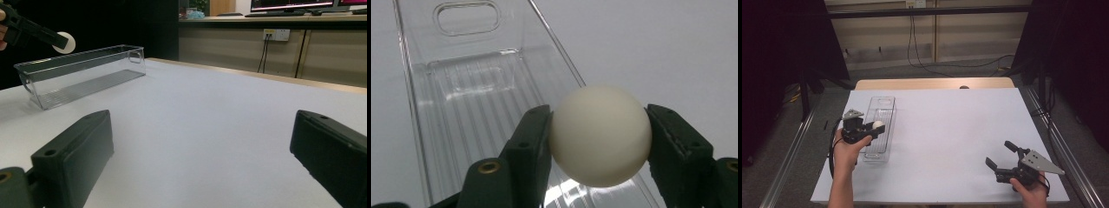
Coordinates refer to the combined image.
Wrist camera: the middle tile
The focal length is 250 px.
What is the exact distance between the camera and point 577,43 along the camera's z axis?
30.3cm

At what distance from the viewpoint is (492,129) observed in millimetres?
219

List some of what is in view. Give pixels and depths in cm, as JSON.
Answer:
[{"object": "bin", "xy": [470, 103], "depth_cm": 23.2}, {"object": "white ball", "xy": [601, 136], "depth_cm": 7.1}]

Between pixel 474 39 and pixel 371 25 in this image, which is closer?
pixel 474 39

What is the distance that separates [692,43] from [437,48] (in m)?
0.322

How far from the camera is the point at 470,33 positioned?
0.245 m

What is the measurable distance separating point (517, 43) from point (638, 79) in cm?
14.2

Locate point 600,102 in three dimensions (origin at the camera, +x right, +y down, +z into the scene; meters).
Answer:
(0.014, -0.001, 0.076)

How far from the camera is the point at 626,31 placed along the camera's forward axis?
33.1 centimetres

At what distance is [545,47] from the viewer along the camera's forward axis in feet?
0.943

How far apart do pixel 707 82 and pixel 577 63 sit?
16.6cm

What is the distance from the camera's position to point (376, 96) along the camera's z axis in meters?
0.226

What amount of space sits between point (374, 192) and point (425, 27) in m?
0.135

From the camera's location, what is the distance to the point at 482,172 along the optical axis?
0.213 feet

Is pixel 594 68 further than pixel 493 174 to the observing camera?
Yes

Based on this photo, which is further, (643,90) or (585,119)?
(643,90)

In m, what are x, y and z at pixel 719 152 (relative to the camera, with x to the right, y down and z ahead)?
(0.166, 0.049, 0.235)

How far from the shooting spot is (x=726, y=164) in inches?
2.33
